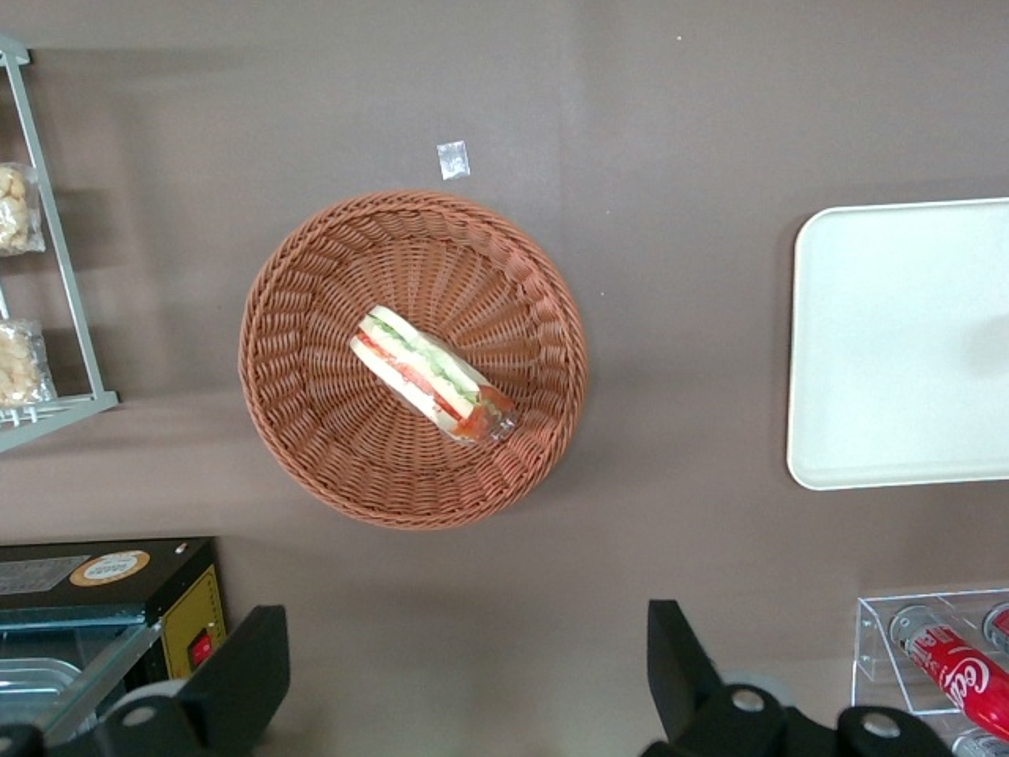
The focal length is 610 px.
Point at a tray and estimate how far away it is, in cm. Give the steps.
Pixel: (899, 401)
Edge pixels: (897, 205), (897, 484)
Span in the image = 484 − 205 = 279 px
Actual span ≈ 26.4 cm
Distance = focal length × actual span ÷ span in the image = 610 × 26.4 ÷ 279 = 57.7 cm
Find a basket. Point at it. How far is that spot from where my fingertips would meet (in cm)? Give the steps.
Where the fingertips would meet: at (463, 583), depth ≈ 16.3 cm
Basket: at (429, 256), depth ≈ 54.0 cm
Forward = object depth − fingertip depth = 54.0 − 16.3 = 37.7 cm
Right of the fingertips ≈ -5.8 cm
Down from the fingertips ≈ -16.8 cm
Total distance = √(forward² + right² + down²) = √(37.7² + (-5.8)² + (-16.8)²) = 41.7 cm
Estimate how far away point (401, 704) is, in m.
0.66
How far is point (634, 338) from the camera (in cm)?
56.8
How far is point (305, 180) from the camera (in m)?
0.54
